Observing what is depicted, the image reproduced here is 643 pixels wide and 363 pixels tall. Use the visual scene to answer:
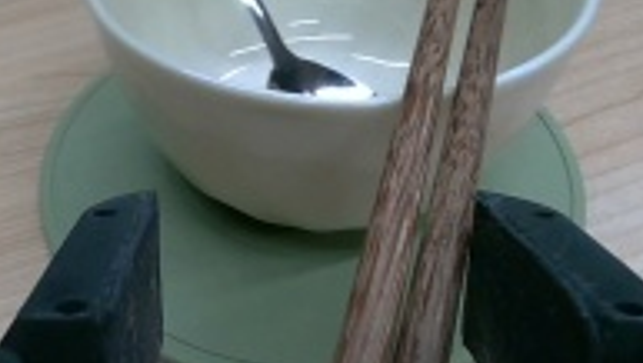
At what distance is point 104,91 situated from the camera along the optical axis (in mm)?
238

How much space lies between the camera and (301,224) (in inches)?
6.97

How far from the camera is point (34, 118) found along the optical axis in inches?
9.14

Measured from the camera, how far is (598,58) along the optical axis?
27.4 cm

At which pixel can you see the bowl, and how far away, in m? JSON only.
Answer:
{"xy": [338, 11], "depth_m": 0.236}

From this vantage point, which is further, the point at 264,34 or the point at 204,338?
the point at 264,34

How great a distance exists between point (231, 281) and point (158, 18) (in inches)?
3.13

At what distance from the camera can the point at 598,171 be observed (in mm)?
231

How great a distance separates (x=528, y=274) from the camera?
0.285 feet

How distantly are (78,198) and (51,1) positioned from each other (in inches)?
4.62

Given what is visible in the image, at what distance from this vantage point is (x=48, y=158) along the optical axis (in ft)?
0.700

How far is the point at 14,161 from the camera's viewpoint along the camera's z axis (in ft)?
0.713

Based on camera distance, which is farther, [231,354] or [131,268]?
[231,354]

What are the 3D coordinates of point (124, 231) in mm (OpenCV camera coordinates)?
(-25, 6, 90)

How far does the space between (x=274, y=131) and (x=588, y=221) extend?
0.114 meters

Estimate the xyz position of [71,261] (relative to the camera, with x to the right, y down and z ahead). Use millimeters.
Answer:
(-30, 9, 83)

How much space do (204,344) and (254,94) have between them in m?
0.068

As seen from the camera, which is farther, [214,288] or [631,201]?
[631,201]
